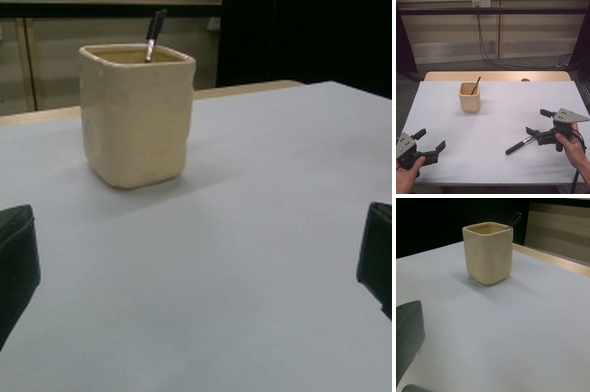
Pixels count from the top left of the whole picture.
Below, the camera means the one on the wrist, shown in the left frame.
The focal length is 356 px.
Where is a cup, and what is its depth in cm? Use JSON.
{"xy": [139, 115], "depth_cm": 27.7}
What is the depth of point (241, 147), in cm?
41.0
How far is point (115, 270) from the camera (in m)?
0.234
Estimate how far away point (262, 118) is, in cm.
50.0
